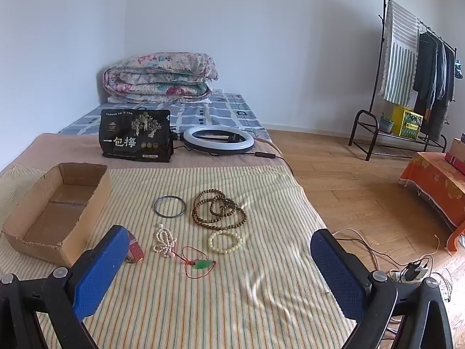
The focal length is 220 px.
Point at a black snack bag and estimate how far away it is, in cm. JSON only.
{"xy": [130, 133], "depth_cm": 62.6}
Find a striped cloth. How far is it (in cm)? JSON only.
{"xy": [264, 315], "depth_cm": 26.2}
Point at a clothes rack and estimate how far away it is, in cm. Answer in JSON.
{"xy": [371, 149], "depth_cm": 152.2}
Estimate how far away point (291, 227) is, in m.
0.432
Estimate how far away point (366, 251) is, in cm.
73.8
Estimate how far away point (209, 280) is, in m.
0.313
